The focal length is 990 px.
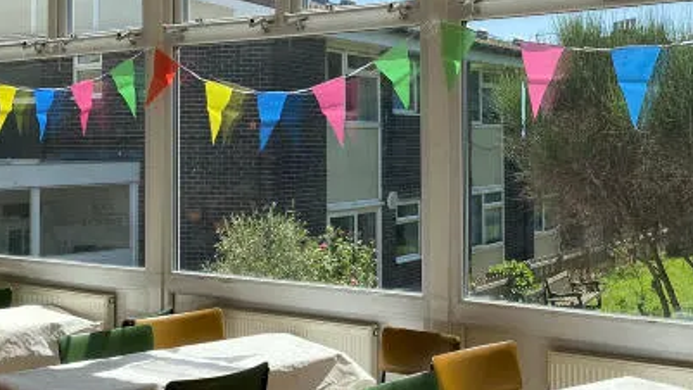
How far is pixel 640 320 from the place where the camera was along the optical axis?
154 inches

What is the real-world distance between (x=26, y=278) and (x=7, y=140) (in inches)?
37.3

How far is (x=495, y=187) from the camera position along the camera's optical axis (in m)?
4.49

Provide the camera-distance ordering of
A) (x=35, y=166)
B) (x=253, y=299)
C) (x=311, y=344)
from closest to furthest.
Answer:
1. (x=311, y=344)
2. (x=253, y=299)
3. (x=35, y=166)

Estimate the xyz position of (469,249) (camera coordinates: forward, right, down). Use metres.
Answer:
(4.55, 0.57, 0.25)

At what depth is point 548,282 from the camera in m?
4.28

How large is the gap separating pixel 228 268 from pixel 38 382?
1.92m

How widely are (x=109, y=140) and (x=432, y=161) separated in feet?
7.81

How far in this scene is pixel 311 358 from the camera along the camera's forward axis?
4.31m

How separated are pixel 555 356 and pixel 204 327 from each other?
1805mm

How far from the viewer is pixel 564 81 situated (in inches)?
167

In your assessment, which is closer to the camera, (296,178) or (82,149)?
(296,178)

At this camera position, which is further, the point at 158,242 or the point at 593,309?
the point at 158,242

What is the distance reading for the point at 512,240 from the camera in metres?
4.43

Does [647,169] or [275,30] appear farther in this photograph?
[275,30]

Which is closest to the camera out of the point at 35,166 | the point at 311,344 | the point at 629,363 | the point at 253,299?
the point at 629,363

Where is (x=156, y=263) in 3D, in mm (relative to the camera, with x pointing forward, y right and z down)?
(5800, -1090, 397)

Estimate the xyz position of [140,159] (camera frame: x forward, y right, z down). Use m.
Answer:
(5.92, -1.19, -0.20)

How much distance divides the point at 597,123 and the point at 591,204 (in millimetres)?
348

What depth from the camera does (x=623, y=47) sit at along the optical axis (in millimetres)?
4006

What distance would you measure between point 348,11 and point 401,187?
0.94 metres

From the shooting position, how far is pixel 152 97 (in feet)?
19.0

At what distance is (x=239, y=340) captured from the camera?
4.60 meters
